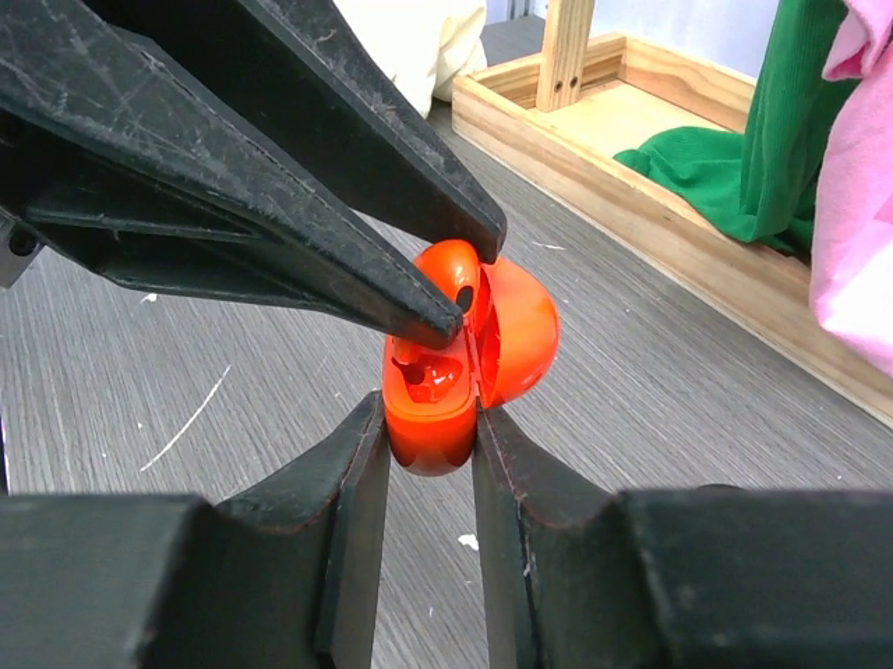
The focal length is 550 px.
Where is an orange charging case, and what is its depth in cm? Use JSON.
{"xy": [504, 349], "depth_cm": 10.6}
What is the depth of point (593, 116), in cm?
55.3
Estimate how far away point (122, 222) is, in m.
0.09
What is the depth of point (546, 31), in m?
0.51
